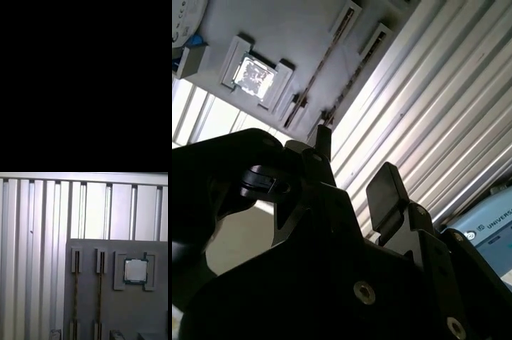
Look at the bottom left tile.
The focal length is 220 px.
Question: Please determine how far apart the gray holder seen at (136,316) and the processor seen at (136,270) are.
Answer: 7.2 centimetres

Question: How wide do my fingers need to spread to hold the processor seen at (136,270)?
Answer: 3.2 centimetres

